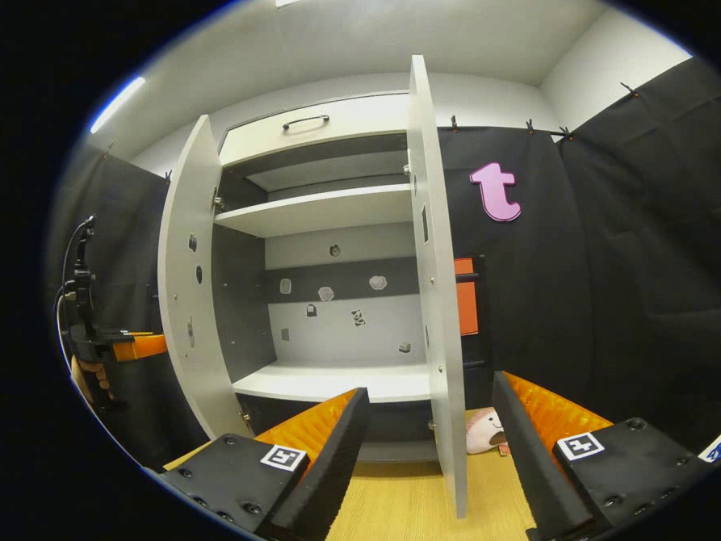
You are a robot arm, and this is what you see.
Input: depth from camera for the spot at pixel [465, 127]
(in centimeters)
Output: about 97.3 centimeters
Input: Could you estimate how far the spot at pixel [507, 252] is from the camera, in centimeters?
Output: about 88.6 centimeters
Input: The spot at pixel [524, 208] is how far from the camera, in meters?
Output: about 0.883 meters
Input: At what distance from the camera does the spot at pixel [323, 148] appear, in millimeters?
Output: about 578 millimeters
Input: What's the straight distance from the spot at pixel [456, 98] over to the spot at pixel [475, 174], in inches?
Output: about 40.4 inches
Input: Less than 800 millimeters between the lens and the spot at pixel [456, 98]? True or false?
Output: false
